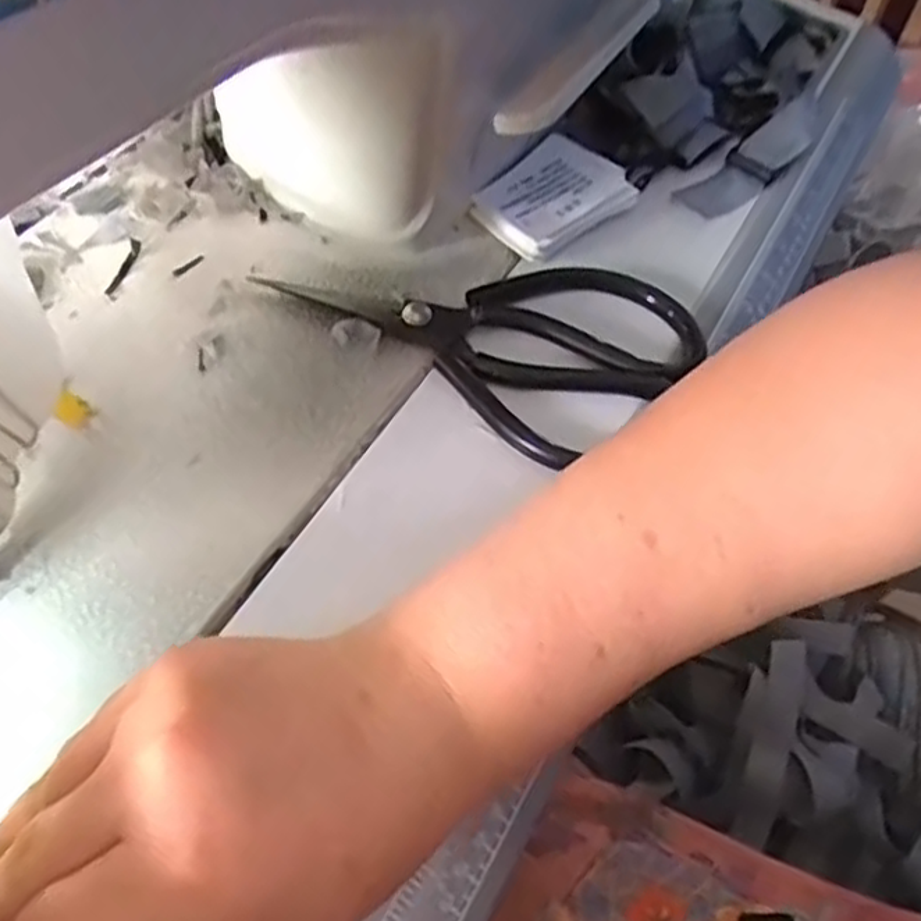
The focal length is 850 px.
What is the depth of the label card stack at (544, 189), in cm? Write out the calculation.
Edge pixels: (503, 243), (608, 159)
Actual span ≈ 6.4 cm
Apparent span = √((608 − 503)² + (243 − 159)²) = 134 px
Depth = focal length × actual span / apparent span = 850 × 6.4 / 134 = 40.6 cm
